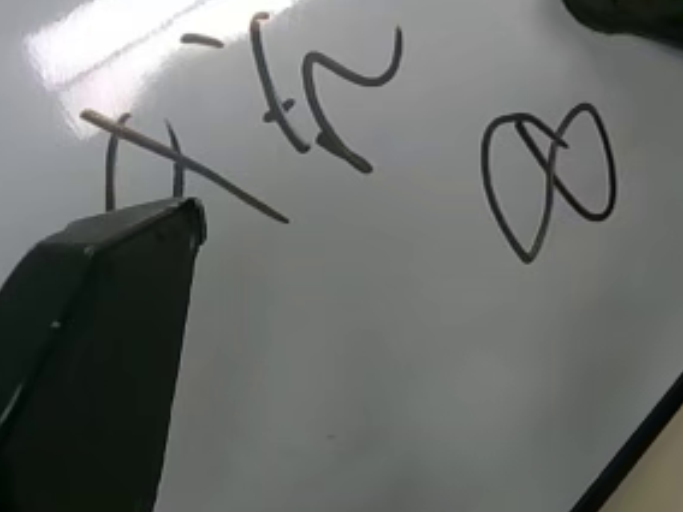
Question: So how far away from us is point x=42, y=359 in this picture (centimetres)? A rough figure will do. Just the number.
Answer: 7

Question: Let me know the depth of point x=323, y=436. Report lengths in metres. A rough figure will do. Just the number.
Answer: 0.17

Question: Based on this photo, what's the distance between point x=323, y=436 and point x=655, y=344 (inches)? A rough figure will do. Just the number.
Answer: 3

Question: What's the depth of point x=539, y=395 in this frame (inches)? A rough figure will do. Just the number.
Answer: 7

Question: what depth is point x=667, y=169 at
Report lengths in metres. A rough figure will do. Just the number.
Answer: 0.20

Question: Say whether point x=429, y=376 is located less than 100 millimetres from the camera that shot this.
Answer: no

